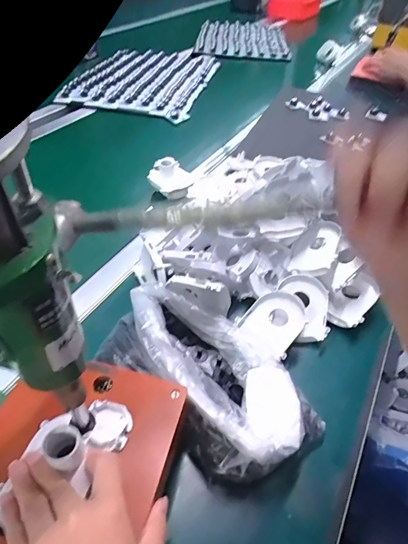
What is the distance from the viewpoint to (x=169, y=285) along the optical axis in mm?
460

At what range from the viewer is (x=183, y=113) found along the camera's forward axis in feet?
2.939

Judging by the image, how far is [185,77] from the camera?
1.035 m

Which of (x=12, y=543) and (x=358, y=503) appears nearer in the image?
(x=12, y=543)

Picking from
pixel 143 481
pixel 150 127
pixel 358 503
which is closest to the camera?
pixel 143 481

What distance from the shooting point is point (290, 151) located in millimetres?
1065

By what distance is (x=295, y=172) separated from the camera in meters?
0.542

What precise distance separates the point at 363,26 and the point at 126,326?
1.694 metres

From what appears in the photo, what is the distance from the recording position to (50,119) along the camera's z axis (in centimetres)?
92.4

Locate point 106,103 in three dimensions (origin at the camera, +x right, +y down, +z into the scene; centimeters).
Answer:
(-24.2, -41.7, 91.5)

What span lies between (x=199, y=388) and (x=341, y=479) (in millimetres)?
157

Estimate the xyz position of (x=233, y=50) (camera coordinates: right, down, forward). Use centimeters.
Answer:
(10.2, -76.3, 127.1)

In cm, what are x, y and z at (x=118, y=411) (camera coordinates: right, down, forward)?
(-7.3, 11.9, 31.5)

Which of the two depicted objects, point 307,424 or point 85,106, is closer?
point 307,424

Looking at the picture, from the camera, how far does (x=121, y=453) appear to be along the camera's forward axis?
29.6 centimetres

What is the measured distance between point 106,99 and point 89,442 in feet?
2.817

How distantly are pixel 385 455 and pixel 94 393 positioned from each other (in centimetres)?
43.2

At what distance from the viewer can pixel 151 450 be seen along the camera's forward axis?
1.000 feet

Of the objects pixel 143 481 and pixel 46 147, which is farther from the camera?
pixel 46 147

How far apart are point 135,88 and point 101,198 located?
303 millimetres

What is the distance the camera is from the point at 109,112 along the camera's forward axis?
3.011ft

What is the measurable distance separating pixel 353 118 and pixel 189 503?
3.684 ft

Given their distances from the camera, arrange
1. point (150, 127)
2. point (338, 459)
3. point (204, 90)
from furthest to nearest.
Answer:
point (204, 90), point (150, 127), point (338, 459)
